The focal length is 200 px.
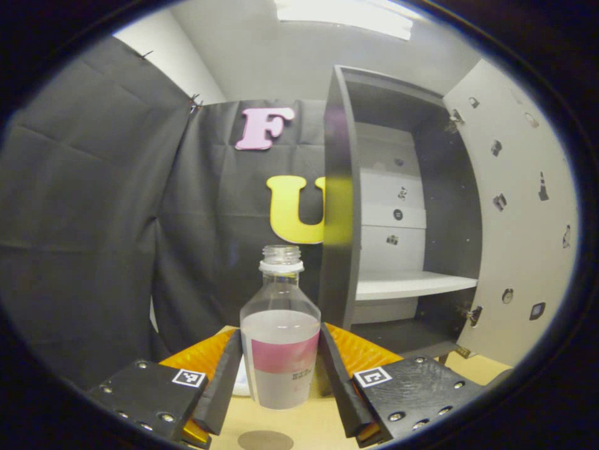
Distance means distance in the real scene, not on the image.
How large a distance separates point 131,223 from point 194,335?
0.619m

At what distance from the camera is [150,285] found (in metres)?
0.644

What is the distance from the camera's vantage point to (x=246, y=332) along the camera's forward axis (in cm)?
11.6

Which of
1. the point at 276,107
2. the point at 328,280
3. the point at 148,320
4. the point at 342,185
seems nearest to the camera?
the point at 342,185

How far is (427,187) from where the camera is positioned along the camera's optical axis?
2.050 ft

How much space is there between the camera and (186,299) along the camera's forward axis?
693 millimetres

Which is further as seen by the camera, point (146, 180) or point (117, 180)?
point (146, 180)

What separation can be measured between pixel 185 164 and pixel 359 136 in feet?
2.543

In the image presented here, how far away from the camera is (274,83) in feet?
5.894

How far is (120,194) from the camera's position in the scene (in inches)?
20.57

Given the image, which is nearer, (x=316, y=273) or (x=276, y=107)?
(x=316, y=273)

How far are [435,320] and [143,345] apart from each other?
3.686ft

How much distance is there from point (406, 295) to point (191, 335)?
87.3 centimetres

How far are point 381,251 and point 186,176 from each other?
875mm

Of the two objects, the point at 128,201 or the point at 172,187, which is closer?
the point at 128,201

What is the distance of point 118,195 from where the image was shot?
511 millimetres

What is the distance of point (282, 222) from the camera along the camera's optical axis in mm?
782

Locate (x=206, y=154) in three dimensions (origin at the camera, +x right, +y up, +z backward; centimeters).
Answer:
(-43.8, 38.9, -83.0)

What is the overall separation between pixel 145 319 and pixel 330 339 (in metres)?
0.884

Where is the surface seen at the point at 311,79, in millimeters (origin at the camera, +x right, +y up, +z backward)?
(192, 1858, -1668)

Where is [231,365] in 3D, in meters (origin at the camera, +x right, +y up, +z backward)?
(-0.039, -0.099, -0.089)

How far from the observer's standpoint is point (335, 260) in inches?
17.22

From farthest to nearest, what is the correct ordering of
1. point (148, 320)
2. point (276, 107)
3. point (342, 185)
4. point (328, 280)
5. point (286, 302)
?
1. point (276, 107)
2. point (148, 320)
3. point (328, 280)
4. point (342, 185)
5. point (286, 302)
